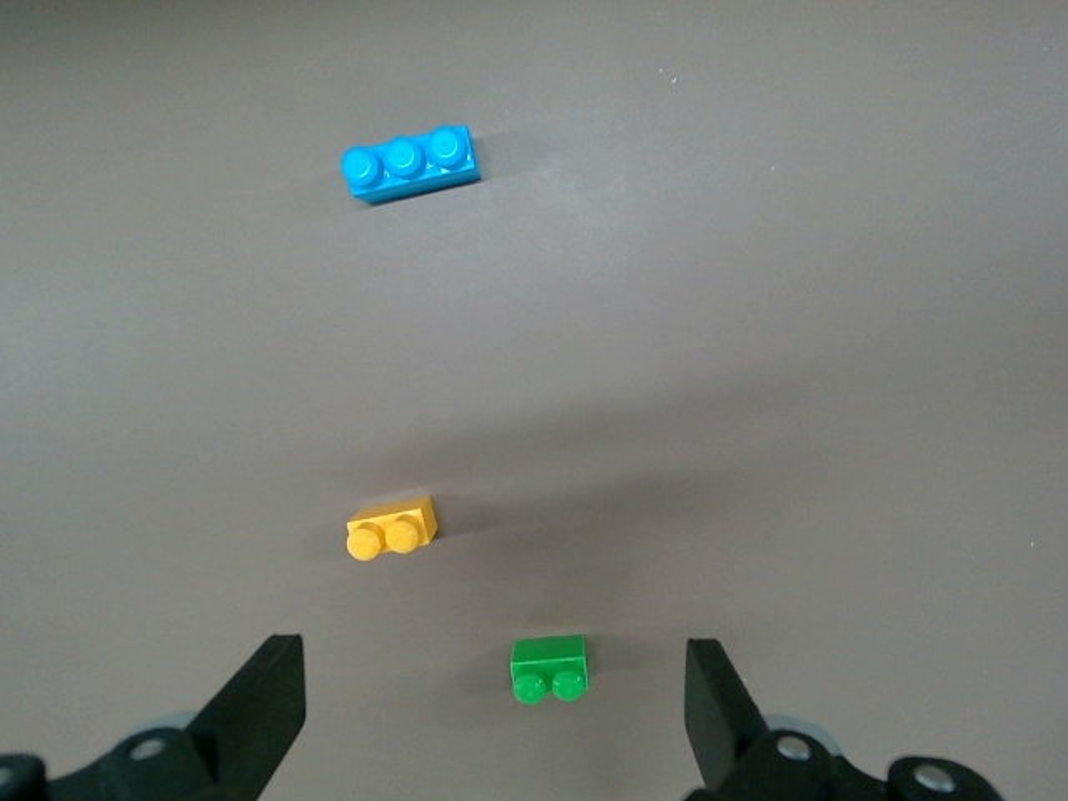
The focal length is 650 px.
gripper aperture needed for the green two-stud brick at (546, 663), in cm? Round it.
The real-world width of the green two-stud brick at (546, 663) is close to 4 centimeters.
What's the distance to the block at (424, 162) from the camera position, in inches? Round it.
The block at (424, 162) appears at a camera distance of 18 inches.
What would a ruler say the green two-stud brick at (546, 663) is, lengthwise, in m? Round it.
The object referred to as the green two-stud brick at (546, 663) is roughly 0.06 meters long.
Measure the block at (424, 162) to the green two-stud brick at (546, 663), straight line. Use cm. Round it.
The real-world distance between the block at (424, 162) and the green two-stud brick at (546, 663) is approximately 40 centimeters.
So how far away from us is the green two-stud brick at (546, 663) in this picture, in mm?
The z-distance from the camera to the green two-stud brick at (546, 663) is 535 millimeters.
